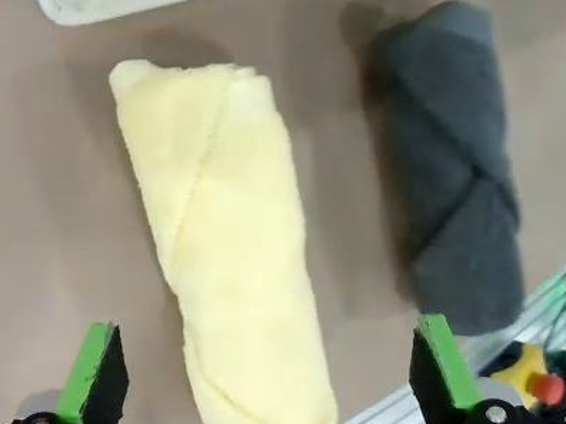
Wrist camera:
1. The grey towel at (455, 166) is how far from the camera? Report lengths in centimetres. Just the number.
29.1
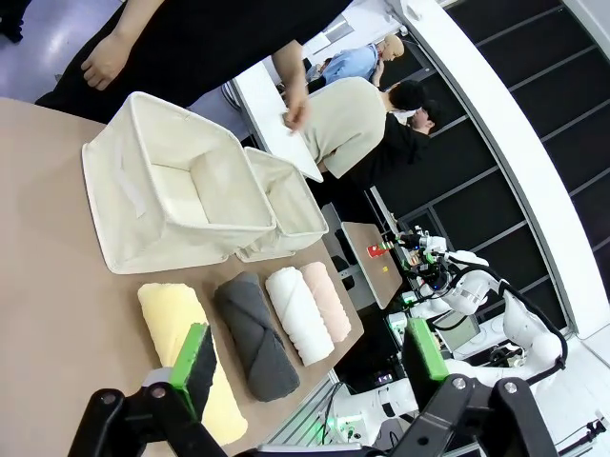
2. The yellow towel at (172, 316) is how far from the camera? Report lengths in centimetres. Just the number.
39.7
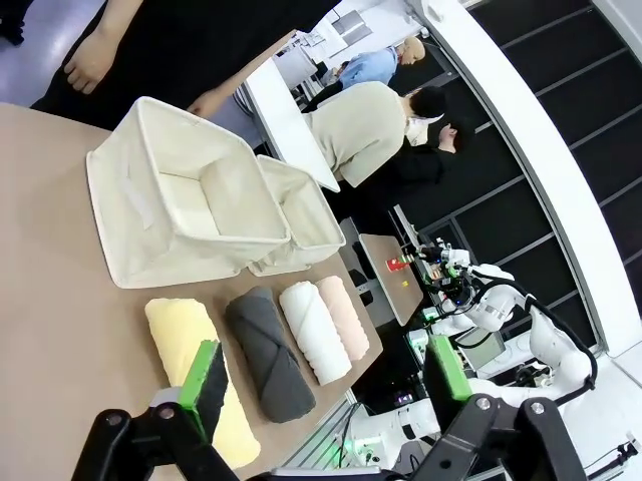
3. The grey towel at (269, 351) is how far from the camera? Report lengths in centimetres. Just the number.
52.3
